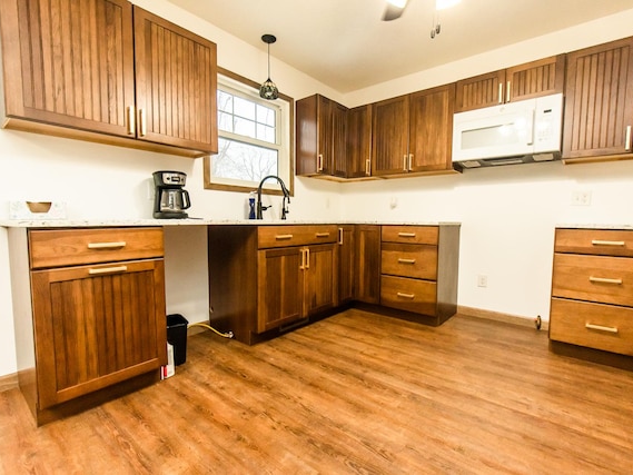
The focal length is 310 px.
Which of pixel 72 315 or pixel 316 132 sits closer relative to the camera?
pixel 72 315

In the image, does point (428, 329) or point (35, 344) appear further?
point (428, 329)

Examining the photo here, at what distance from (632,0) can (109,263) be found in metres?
3.61

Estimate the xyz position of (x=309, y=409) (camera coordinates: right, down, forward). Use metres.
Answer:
(-0.03, 0.81, 1.47)

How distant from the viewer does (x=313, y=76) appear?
3346 millimetres

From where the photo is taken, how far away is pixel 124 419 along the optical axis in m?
1.40

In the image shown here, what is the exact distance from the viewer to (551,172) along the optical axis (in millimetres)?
2523

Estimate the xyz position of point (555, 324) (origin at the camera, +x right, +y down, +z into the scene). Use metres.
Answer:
(1.59, 0.58, 2.06)

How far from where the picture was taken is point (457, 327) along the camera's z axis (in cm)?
264

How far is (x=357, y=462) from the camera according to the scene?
1156 mm

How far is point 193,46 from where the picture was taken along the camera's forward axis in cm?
202

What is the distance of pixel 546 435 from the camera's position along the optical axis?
1.29 m

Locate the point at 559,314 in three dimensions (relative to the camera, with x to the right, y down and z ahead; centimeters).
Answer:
(161, 51, 205)

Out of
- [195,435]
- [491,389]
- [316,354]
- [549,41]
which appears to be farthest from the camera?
[549,41]

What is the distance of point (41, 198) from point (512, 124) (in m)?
3.15

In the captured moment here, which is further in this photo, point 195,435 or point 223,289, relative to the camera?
point 223,289

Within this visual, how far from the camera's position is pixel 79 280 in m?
1.40

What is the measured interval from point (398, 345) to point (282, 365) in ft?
2.86

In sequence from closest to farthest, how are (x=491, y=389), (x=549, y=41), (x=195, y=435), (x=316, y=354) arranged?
(x=195, y=435) < (x=491, y=389) < (x=316, y=354) < (x=549, y=41)

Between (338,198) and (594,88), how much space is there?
2.45m

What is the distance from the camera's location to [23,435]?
1.31m

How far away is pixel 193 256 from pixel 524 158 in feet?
8.92

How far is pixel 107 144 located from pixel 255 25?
144 centimetres
